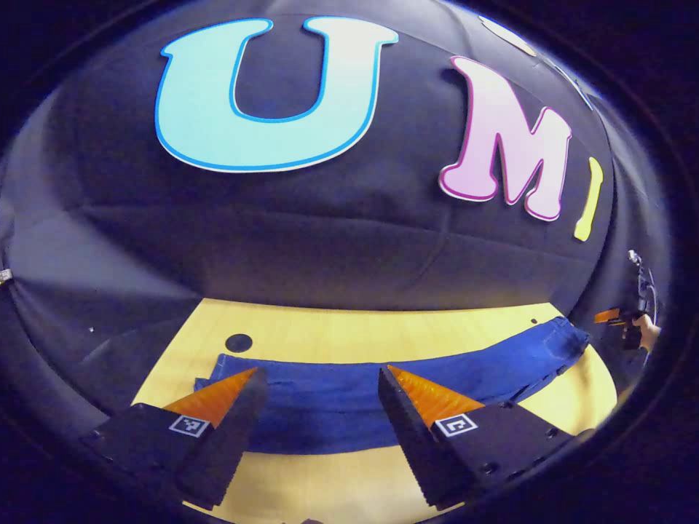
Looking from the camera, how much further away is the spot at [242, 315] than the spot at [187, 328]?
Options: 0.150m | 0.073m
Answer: 0.073m
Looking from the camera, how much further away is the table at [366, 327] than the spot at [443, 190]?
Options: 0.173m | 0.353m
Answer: 0.173m
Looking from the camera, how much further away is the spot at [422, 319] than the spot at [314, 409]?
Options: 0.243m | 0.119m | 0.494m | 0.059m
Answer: 0.243m
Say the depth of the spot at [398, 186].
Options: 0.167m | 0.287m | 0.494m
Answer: 0.287m
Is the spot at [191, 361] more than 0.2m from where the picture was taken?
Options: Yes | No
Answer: Yes
